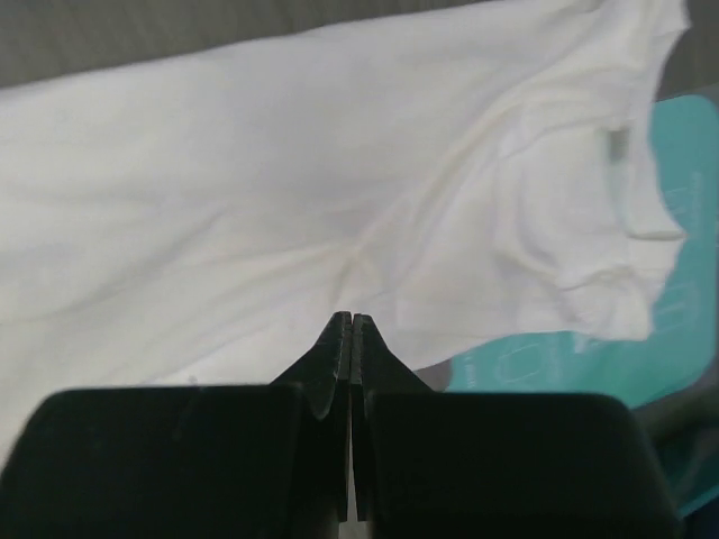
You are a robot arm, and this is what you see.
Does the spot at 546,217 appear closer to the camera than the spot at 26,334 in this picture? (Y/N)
N

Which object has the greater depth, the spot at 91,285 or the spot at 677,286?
the spot at 677,286

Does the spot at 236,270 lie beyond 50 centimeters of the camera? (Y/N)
N

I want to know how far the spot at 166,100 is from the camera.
22.4 centimeters

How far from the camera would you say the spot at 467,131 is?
26.4 centimeters

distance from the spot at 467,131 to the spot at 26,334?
27.5 centimeters

